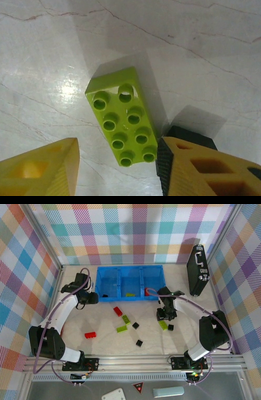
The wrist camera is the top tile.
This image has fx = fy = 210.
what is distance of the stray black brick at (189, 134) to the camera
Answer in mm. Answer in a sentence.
From the viewpoint of this photo, the stray black brick at (189, 134) is 141 millimeters away.

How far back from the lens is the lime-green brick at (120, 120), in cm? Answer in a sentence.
The distance from the camera to the lime-green brick at (120, 120) is 12.9 centimeters.

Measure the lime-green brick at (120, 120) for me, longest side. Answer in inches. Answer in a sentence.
Measured end to end, the lime-green brick at (120, 120) is approximately 2.5 inches.

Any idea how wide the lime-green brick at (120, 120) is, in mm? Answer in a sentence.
The lime-green brick at (120, 120) has a width of 30 millimeters.

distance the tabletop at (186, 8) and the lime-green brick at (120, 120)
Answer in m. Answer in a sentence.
The segment joining the tabletop at (186, 8) and the lime-green brick at (120, 120) has a length of 0.078 meters.

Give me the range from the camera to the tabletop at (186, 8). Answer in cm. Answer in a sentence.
The tabletop at (186, 8) sits 11.8 centimeters from the camera.

